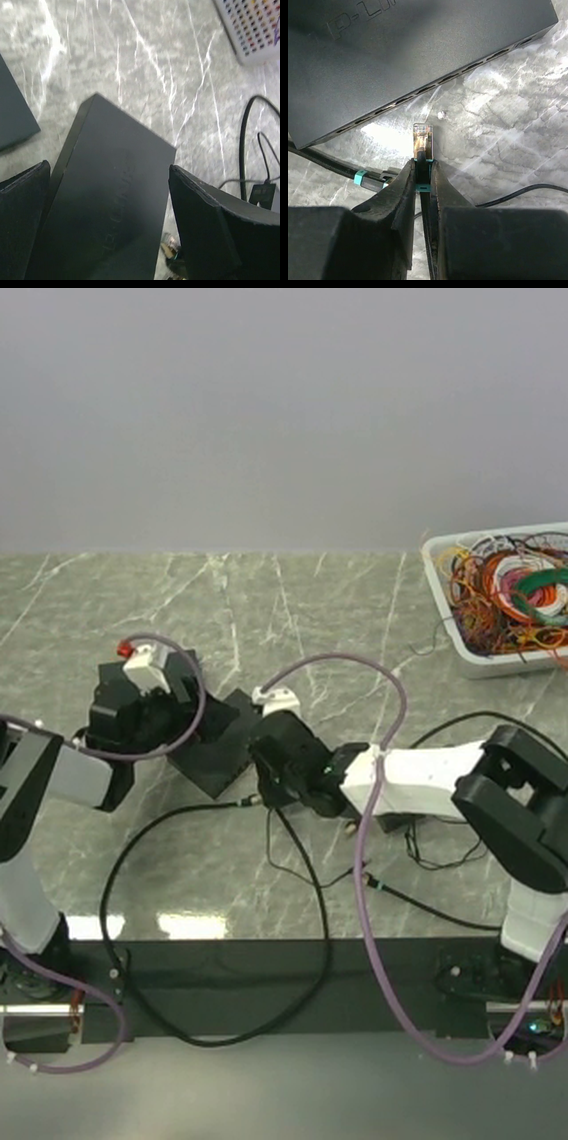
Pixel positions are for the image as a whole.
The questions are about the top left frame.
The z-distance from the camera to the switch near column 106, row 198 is 160 mm.
